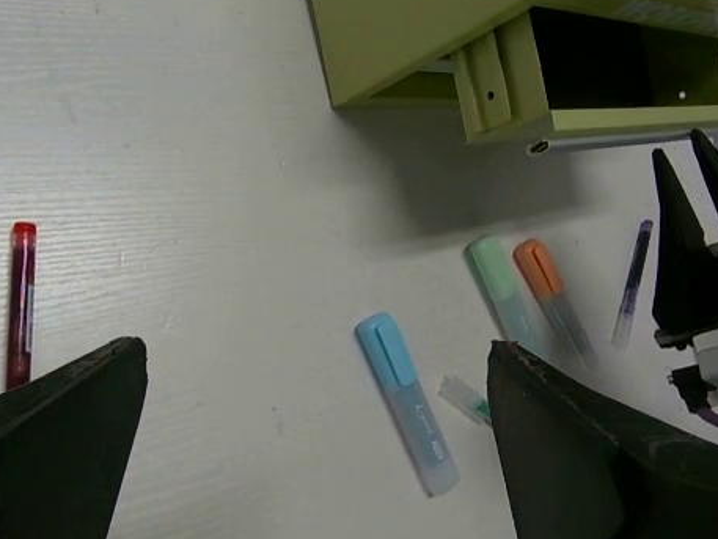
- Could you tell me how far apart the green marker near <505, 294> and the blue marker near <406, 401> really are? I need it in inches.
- 4.7 inches.
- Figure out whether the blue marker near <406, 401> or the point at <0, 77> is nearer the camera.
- The point at <0, 77>.
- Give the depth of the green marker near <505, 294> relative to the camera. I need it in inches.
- 17.4 inches.
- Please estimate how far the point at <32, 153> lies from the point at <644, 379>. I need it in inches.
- 20.2 inches.
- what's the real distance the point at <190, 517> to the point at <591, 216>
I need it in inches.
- 16.6 inches.
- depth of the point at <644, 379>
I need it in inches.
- 21.8 inches.
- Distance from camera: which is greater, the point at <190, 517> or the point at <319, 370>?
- The point at <319, 370>.
